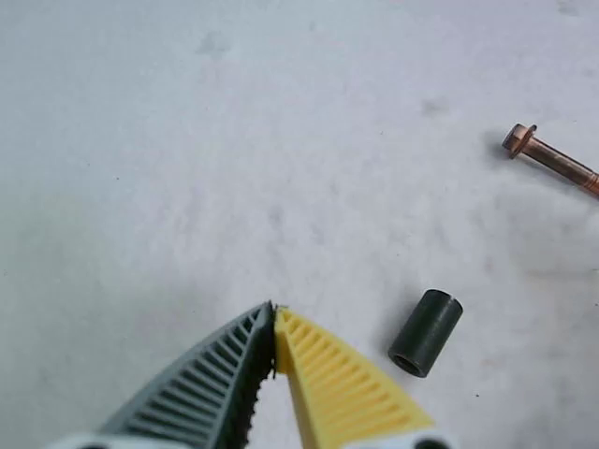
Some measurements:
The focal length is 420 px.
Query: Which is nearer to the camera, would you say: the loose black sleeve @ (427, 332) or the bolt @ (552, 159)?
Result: loose black sleeve
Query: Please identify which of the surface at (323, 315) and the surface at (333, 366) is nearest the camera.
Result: surface at (333, 366)
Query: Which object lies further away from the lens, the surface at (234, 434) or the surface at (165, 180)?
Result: surface at (165, 180)
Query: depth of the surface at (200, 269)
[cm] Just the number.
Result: 18.9
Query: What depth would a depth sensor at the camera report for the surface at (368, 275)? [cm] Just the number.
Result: 18.9
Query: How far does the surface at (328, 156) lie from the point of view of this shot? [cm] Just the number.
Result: 21.8
